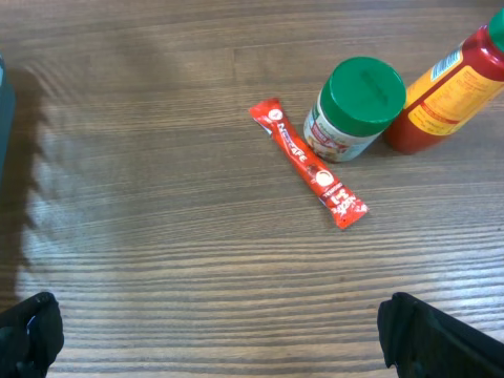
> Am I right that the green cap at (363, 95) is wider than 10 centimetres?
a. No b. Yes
a
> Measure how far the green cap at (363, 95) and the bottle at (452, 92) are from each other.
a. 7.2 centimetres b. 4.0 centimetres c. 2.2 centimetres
a
